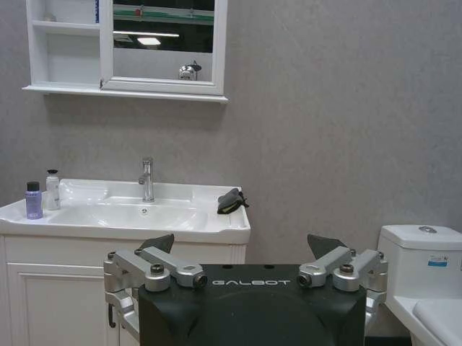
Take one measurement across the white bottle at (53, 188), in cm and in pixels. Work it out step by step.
Actual span ≈ 14.7 cm
Opposite edges: (53, 169), (53, 210)
Span in pixels = 210 − 169 = 41 px
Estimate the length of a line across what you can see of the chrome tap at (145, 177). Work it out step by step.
Actual span ≈ 19.0 cm
Opposite edges: (145, 157), (146, 202)
Span in pixels = √((146 − 145)² + (202 − 157)²) = 45 px
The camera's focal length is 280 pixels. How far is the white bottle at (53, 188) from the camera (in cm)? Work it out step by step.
Depth = focal length × actual span / span in pixels = 280 × 14.7 / 41 = 100.4 cm
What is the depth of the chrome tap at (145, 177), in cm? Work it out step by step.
Depth = focal length × actual span / span in pixels = 280 × 19.0 / 45 = 118.2 cm
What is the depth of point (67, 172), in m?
1.23
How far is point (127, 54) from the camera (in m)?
1.08
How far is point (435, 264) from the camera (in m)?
1.15
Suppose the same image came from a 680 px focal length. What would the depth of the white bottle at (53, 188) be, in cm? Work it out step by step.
Depth = focal length × actual span / span in pixels = 680 × 14.7 / 41 = 243.8 cm
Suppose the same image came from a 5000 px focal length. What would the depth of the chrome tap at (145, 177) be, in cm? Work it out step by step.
Depth = focal length × actual span / span in pixels = 5000 × 19.0 / 45 = 2111.1 cm
